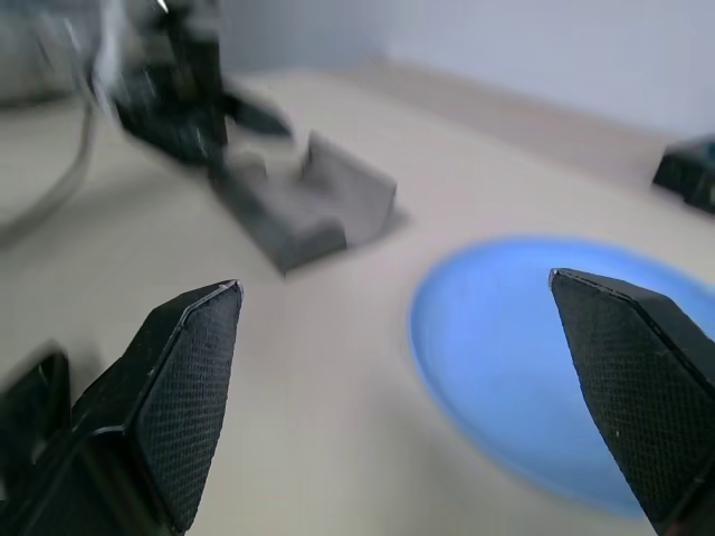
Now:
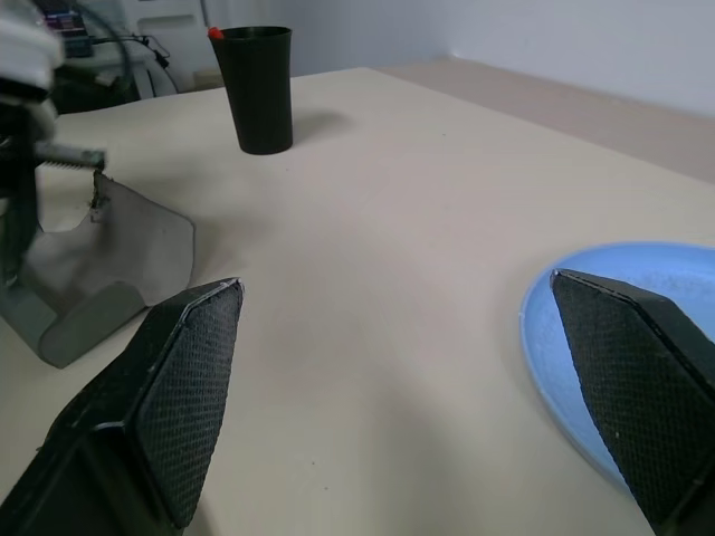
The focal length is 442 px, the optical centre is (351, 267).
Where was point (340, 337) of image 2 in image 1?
[262, 329]
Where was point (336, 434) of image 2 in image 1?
[252, 413]
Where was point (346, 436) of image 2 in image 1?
[261, 414]
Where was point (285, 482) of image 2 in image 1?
hidden
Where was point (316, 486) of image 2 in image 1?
[231, 457]
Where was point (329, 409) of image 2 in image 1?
[247, 392]
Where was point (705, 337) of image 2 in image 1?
on the gripper
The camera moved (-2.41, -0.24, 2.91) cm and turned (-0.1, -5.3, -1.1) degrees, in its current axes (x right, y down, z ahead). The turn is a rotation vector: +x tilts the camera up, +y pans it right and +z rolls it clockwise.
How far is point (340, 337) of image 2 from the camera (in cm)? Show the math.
Match in image 1: (262, 329)
Lens distortion: small
With the camera's turn undone = (262, 329) rotated by (0.1, 5.3, 1.1) degrees = (303, 326)
Shift in x = 303 - 340 = -37 px
Pixels from centre = 303 - 351 = -48 px
Depth = (focal length · move right - pixels from centre · move ahead) / shift = (442 · (-2.41) - (-48) · 2.91) / (-37) = (-1065.22 - (-139.68)) / (-37) = -925.54 / (-37) = 25.0 cm
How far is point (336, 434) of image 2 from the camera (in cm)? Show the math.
Match in image 1: (252, 413)
Lens distortion: small
With the camera's turn undone = (252, 413) rotated by (0.1, 5.3, 1.1) degrees = (292, 408)
Shift in x = 292 - 336 = -44 px
Pixels from centre = 292 - 351 = -59 px
Depth = (focal length · move right - pixels from centre · move ahead) / shift = (442 · (-2.41) - (-59) · 2.91) / (-44) = (-1065.22 - (-171.69)) / (-44) = -893.53 / (-44) = 20.3 cm
